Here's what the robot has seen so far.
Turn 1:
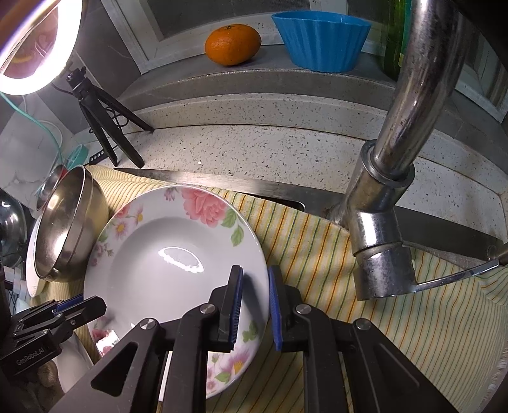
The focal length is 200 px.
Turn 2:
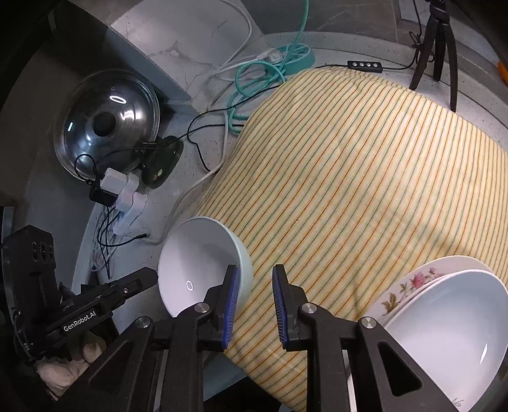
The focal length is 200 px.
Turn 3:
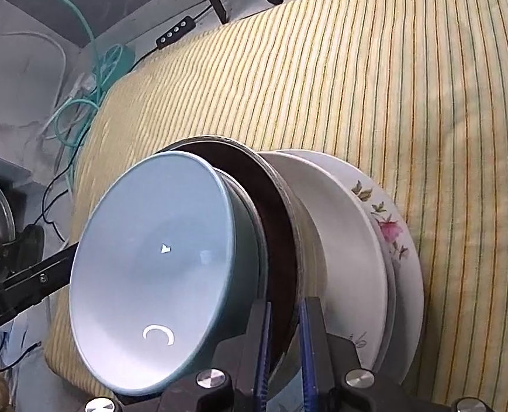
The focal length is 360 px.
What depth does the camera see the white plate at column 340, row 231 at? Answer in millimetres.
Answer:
about 183 mm
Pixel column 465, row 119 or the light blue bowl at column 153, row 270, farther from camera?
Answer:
pixel column 465, row 119
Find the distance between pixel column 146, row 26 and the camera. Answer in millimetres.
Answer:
about 587 mm
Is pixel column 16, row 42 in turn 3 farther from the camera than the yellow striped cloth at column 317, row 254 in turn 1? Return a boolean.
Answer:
true
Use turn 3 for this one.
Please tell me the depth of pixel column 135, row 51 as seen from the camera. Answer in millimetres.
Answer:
about 596 mm
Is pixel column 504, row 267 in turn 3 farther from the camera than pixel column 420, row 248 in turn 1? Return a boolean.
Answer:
true
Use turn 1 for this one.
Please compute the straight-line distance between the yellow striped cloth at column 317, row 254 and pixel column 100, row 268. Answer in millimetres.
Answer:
about 203 mm
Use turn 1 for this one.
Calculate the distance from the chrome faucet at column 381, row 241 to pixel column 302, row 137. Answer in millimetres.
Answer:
about 183 mm
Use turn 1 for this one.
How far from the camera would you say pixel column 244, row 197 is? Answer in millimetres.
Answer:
about 171 mm
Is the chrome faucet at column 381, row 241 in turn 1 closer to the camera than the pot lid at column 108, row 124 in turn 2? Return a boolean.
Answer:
true
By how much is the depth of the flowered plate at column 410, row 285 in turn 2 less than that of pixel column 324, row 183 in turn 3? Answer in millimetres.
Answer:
76 mm
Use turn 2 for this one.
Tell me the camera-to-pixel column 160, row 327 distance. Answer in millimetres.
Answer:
about 67 mm
